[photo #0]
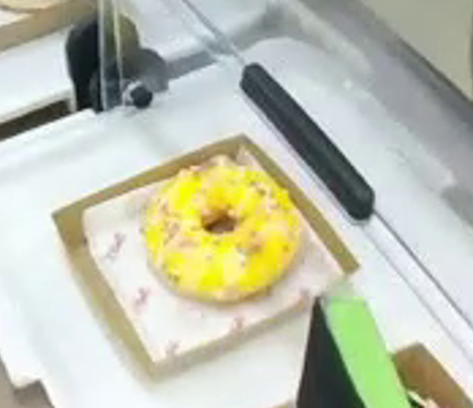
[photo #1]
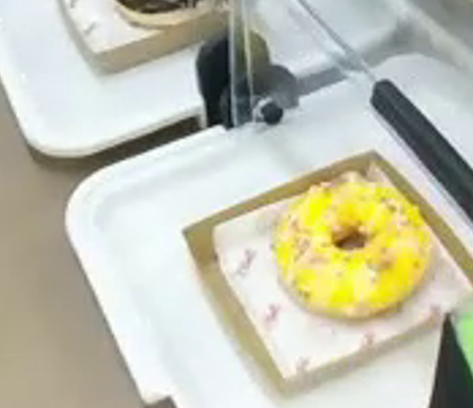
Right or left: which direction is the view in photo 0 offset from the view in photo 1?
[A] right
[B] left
A
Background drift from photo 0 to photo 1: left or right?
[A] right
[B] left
A
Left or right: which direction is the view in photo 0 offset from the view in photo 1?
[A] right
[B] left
A
